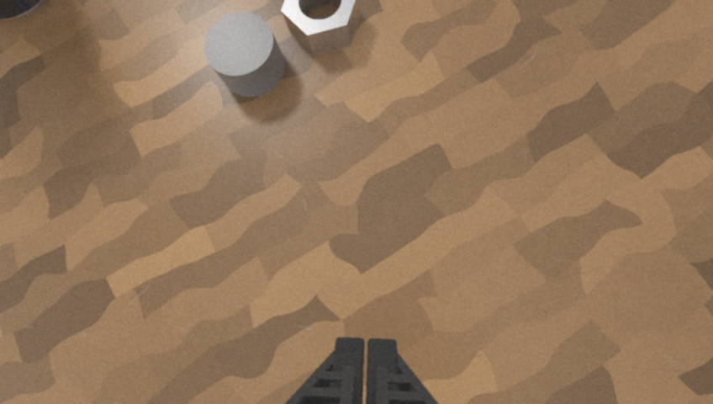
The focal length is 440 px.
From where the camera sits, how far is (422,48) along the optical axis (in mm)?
213

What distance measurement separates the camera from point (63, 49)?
0.759 ft

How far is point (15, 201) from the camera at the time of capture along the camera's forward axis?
21.4cm

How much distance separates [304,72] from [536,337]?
0.519 feet

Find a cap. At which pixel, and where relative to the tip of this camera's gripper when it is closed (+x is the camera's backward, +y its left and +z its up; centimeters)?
(245, 54), offset (-10.1, 5.2, 10.1)

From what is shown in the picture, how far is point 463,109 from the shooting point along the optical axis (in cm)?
20.4

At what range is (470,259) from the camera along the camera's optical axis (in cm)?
18.9

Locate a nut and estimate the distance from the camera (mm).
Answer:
[322, 30], 200 mm

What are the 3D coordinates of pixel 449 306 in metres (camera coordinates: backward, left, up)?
(-0.185, -0.039, -0.044)

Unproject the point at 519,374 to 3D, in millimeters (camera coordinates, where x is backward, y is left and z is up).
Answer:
(-177, -65, -70)

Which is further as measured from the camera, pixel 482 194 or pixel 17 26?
pixel 17 26

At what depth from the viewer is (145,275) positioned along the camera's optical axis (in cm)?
20.0

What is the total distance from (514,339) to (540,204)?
5.8cm

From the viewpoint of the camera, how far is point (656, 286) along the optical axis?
0.590ft

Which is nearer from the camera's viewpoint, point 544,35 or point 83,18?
point 544,35

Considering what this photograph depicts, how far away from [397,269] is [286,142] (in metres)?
0.08

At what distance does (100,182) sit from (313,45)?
0.12 m

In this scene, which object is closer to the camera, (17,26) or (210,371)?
(210,371)

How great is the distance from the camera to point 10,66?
232mm
